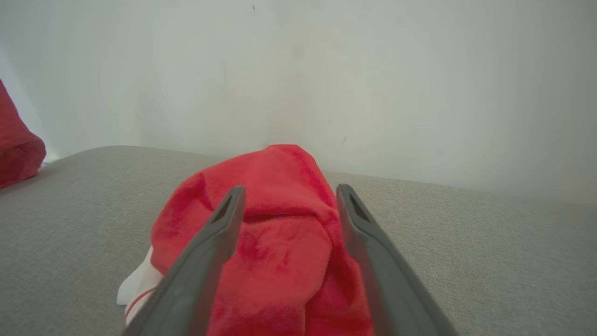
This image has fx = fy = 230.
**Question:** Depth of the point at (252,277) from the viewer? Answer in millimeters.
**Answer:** ~105 mm

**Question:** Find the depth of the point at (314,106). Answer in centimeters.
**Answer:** ~47.3 cm

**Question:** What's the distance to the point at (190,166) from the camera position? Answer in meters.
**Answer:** ~0.363 m

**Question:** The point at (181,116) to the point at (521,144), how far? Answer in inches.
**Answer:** ~28.8 in

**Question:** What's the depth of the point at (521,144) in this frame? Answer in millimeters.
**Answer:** ~388 mm

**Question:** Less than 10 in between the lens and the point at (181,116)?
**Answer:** no

